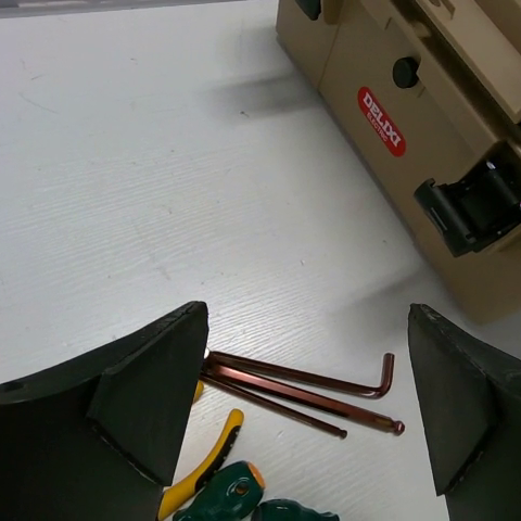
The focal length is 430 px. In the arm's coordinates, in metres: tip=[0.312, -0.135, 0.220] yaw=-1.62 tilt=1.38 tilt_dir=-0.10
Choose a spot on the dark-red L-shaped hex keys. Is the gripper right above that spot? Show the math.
Dark-red L-shaped hex keys: pixel (308, 382)
Where the gripper would land: (240, 407)
Error right in the picture ~ 0.052 m
Error up in the picture ~ 0.022 m
Picture right, in the arm's axes = (cos(yaw), sin(yaw)) = (cos(-1.62), sin(-1.62)) = (-0.049, -0.999)
Picture up, in the arm's axes = (-sin(yaw), cos(yaw)) = (0.999, -0.049)
Move = error right * picture right + error up * picture up = 0.052 * (-0.049, -0.999) + 0.022 * (0.999, -0.049) = (0.019, -0.053) m
Target = tip + move = (0.312, -0.135) + (0.019, -0.053) = (0.331, -0.188) m
Length of the move = sqrt(0.019**2 + (-0.053)**2) = 0.056 m
Lined up (within 0.02 m)? 0.056 >= 0.02, so no
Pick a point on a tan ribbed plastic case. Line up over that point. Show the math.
Tan ribbed plastic case: pixel (459, 98)
Where the gripper would land: (240, 407)
Error right in the picture ~ 0.105 m
Error up in the picture ~ 0.170 m
Picture right, in the arm's axes = (cos(yaw), sin(yaw)) = (cos(-1.62), sin(-1.62)) = (-0.049, -0.999)
Picture up, in the arm's axes = (-sin(yaw), cos(yaw)) = (0.999, -0.049)
Move = error right * picture right + error up * picture up = 0.105 * (-0.049, -0.999) + 0.170 * (0.999, -0.049) = (0.165, -0.113) m
Target = tip + move = (0.312, -0.135) + (0.165, -0.113) = (0.477, -0.248) m
Length of the move = sqrt(0.165**2 + (-0.113)**2) = 0.200 m
Lined up before moving (within 0.02 m)? 0.200 >= 0.02, so no
